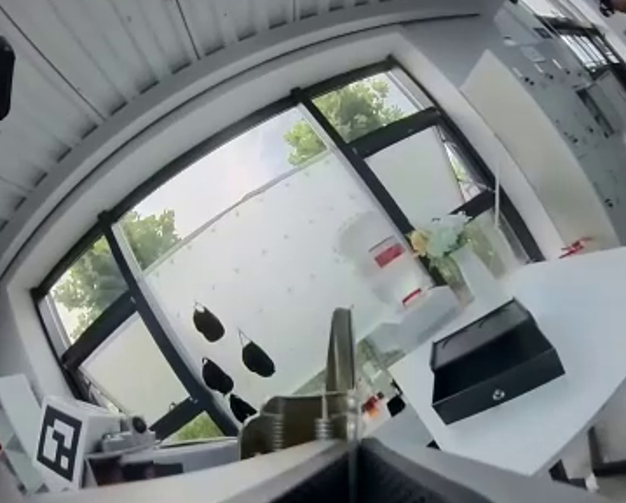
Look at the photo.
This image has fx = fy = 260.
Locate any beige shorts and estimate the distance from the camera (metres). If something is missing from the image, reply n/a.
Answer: n/a
